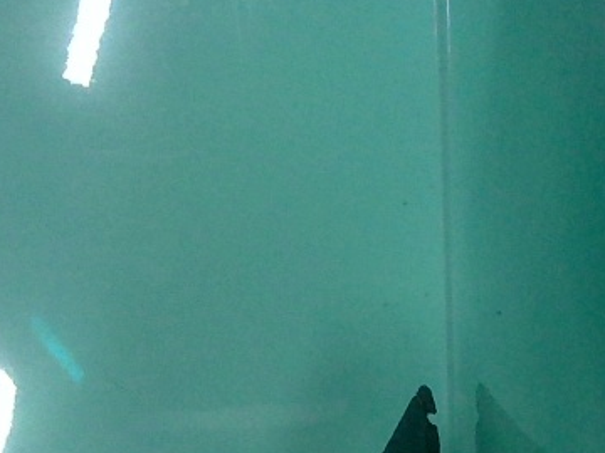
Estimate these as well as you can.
The point at 247,374 has a depth from the camera of 12cm.
Seen from the camera, the point at 347,386 lies at a depth of 12cm.
The estimated depth of the point at 476,438 from the camera is 10cm.
Measured from the camera, the point at 157,383 is 12cm away.
The point at 370,114 sits 11cm from the camera.
In camera coordinates, the point at 234,91 has a depth of 12cm.
The point at 247,374 lies at a distance from the point at 347,386 of about 2cm.
Judging by eye, the point at 155,282 is 12cm from the camera.
